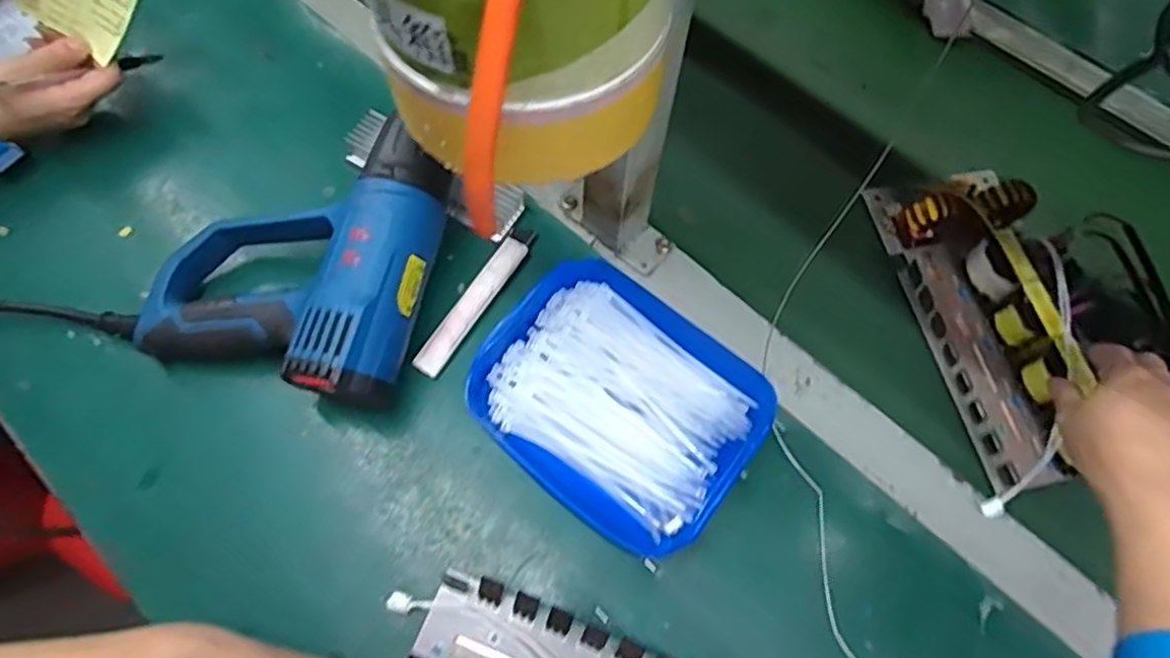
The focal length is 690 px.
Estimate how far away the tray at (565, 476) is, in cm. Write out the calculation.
Edge pixels: (499, 322), (730, 490)
True size ≈ 20.7 cm
Size in the image = √((730 − 499)² + (490 − 322)²) = 286 px
Distance = focal length × true size / size in the image = 690 × 20.7 / 286 = 49.9 cm
